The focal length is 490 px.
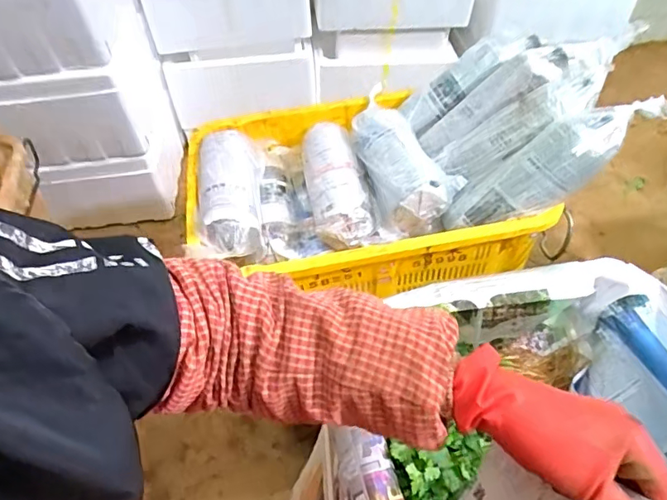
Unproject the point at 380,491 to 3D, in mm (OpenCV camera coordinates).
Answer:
(50, 257, 527)

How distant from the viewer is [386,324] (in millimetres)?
320

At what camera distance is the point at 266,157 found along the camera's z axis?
3.524ft

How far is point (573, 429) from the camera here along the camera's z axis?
11.37 inches

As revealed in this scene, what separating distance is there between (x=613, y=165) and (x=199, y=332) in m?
1.996

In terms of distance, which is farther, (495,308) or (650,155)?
(650,155)

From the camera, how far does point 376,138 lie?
0.965m

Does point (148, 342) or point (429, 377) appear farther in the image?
point (429, 377)

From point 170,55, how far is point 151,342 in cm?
180.8

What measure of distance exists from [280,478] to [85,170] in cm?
124.8

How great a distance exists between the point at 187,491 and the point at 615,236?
155.3 cm

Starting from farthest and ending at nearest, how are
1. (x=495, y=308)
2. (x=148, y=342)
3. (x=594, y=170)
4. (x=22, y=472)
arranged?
(x=594, y=170)
(x=495, y=308)
(x=148, y=342)
(x=22, y=472)

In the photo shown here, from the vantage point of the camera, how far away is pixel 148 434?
138.6cm

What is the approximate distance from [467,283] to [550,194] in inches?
9.10

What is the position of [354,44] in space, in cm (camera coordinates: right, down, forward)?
(7.5, -73.3, 176.4)

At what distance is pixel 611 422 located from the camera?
28.8 centimetres

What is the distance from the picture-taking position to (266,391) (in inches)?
12.96

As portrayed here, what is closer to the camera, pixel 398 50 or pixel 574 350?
pixel 574 350

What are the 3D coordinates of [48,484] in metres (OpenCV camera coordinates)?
(-0.100, 0.082, 0.173)

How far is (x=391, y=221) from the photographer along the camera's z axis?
900mm

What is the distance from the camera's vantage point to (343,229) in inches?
34.70

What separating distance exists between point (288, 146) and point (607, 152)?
2.078ft

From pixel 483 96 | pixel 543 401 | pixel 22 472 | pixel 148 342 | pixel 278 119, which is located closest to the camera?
pixel 22 472
